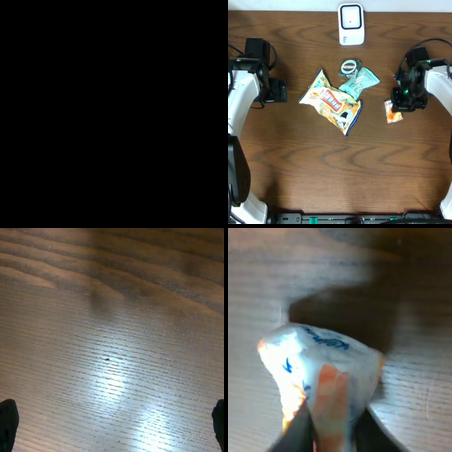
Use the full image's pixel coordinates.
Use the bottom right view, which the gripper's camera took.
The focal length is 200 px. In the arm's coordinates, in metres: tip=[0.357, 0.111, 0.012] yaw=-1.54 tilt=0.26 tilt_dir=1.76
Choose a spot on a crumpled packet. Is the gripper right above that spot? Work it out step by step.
Crumpled packet: pixel (316, 362)
Spot straight below the gripper: (337, 382)
Offset right in the picture ~ -0.003 m
Offset up in the picture ~ 0.032 m
Picture right, in the arm's axes = (cos(yaw), sin(yaw)) = (cos(-1.54), sin(-1.54)) = (0.031, -1.000)
Picture up, in the arm's axes = (-sin(yaw), cos(yaw)) = (1.000, 0.031)
Move = offset right * picture right + offset up * picture up = -0.003 * (0.031, -1.000) + 0.032 * (1.000, 0.031) = (0.032, 0.004) m
New position = tip + move = (0.357, 0.111) + (0.032, 0.004) = (0.389, 0.115) m
Length of the move = sqrt(0.032**2 + 0.004**2) = 0.032 m
Lined up (within 0.02 m)? 0.032 >= 0.02, so no
